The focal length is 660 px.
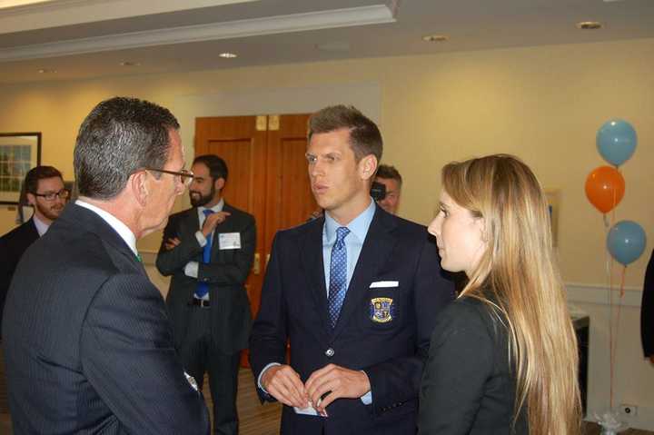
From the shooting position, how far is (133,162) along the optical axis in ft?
4.65

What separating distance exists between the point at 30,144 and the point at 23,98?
58 centimetres

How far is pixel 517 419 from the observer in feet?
4.50

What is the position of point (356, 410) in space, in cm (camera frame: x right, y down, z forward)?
(9, 59, 201)

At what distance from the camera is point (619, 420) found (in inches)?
195

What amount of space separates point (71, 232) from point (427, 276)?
112 cm

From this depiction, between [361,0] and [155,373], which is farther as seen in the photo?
[361,0]

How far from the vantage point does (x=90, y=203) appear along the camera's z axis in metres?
1.41

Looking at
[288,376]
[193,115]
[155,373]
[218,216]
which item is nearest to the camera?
[155,373]

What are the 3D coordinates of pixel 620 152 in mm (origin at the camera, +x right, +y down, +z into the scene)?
(2032, -452, 4574)

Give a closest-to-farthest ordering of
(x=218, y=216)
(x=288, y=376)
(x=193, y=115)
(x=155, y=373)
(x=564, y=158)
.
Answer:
1. (x=155, y=373)
2. (x=288, y=376)
3. (x=218, y=216)
4. (x=564, y=158)
5. (x=193, y=115)

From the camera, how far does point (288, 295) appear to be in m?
2.20

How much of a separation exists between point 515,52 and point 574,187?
3.92 feet

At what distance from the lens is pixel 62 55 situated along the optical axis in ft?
20.7

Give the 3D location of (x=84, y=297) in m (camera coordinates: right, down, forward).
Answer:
(-0.46, 0.15, 1.25)

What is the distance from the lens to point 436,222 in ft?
5.27

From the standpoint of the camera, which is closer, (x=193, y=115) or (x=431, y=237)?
(x=431, y=237)

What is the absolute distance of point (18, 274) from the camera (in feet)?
4.54

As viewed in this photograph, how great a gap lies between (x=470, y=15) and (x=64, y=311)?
3859 mm

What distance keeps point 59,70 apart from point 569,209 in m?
5.33

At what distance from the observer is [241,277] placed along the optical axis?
161 inches

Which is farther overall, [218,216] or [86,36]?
[86,36]

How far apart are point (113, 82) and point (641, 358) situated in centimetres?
586
